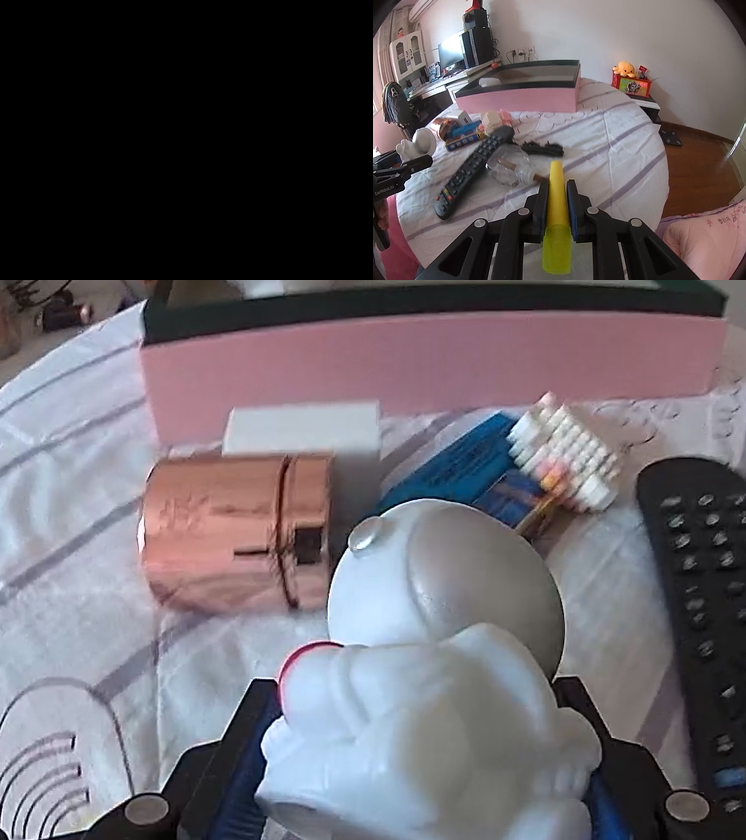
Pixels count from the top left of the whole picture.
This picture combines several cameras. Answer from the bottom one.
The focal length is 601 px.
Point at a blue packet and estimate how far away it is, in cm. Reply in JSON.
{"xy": [473, 472], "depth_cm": 20.7}
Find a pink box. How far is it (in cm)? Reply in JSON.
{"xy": [426, 364], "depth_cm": 24.3}
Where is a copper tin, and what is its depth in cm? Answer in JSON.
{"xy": [240, 536], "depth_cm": 14.8}
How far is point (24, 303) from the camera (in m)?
1.075
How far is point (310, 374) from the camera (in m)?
0.233
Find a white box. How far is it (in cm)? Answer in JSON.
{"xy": [303, 433], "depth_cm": 18.0}
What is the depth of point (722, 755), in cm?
12.8
